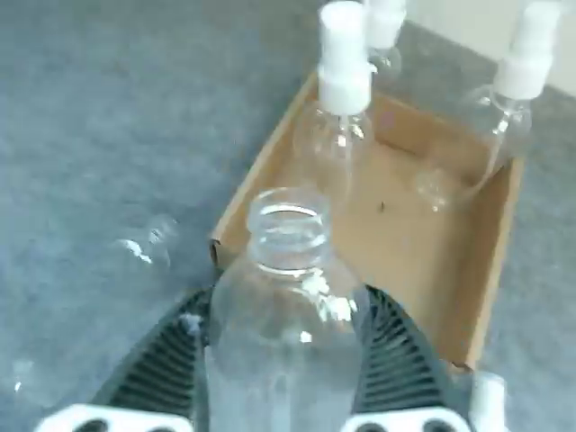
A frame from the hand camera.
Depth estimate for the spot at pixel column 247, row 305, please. 9.5cm.
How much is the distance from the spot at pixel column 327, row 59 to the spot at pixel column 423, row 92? 20.5cm.
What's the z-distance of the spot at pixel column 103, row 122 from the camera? 29.4cm.
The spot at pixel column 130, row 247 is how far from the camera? 25.6cm.
